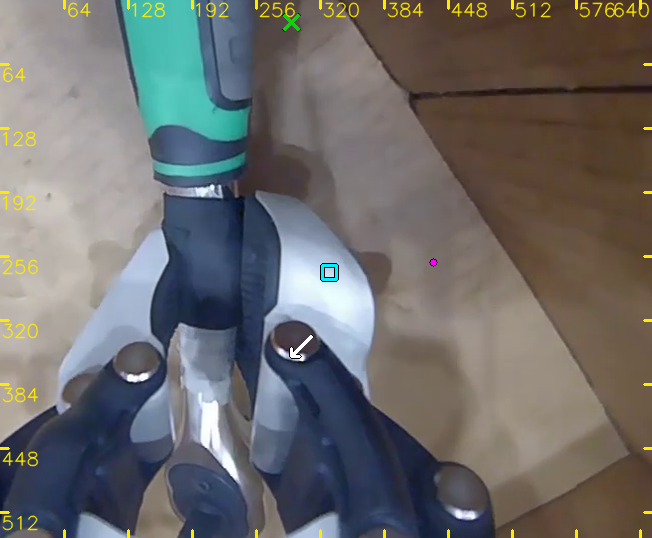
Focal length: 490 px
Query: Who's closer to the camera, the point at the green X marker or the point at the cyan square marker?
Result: Between the point at the green X marker and the point at the cyan square marker, the one that comes first in depth is the point at the cyan square marker.
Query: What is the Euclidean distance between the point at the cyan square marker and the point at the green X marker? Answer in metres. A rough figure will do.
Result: The real-world distance between the point at the cyan square marker and the point at the green X marker is approximately 0.08 m.
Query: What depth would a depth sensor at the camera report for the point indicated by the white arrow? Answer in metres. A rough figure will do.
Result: The photo places the point indicated by the white arrow at a depth of 0.09 m.
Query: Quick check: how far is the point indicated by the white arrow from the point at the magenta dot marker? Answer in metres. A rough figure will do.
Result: The point indicated by the white arrow and the point at the magenta dot marker are 0.09 m apart.
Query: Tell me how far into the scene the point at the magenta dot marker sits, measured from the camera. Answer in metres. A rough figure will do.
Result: Looking through the camera, the point at the magenta dot marker is about 0.17 m away.
